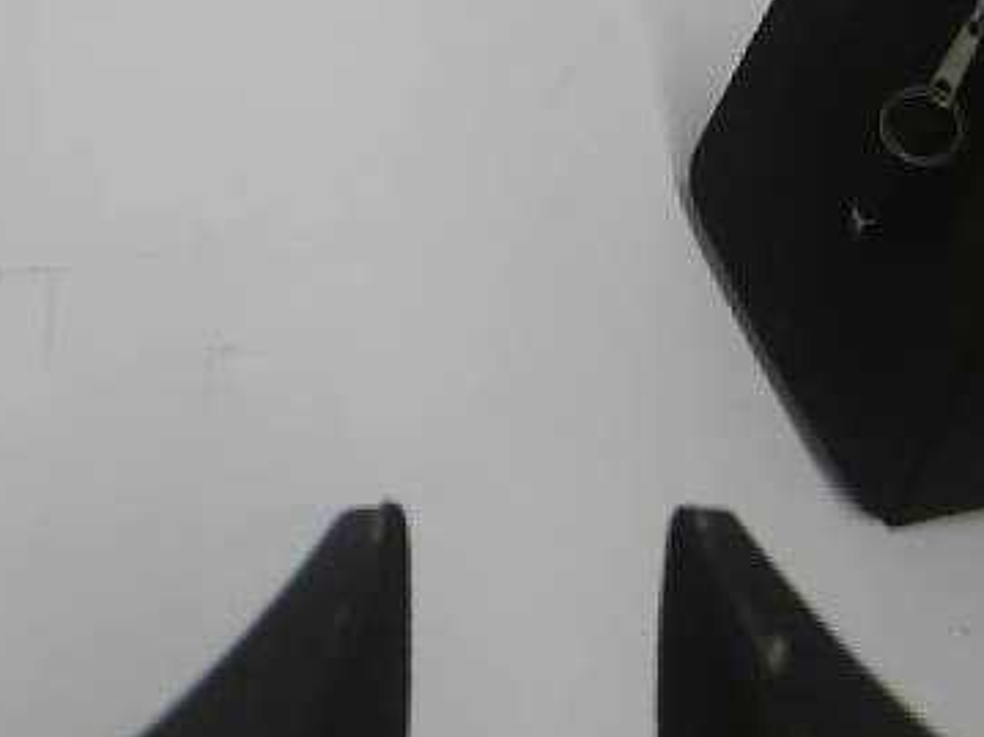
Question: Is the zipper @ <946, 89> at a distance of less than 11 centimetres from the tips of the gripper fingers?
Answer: no

